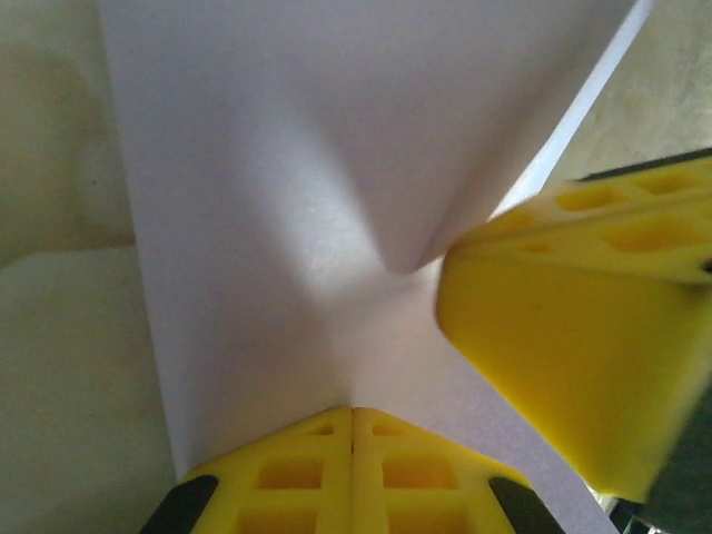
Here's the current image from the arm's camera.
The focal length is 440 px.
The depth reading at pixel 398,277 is 9.5 cm.
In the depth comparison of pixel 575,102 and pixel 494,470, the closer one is pixel 494,470.
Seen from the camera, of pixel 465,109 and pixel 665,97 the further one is pixel 665,97.
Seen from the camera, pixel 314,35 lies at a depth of 6.8 cm.
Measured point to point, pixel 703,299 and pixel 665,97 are 19.1 cm apart.
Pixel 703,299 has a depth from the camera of 4.5 cm.
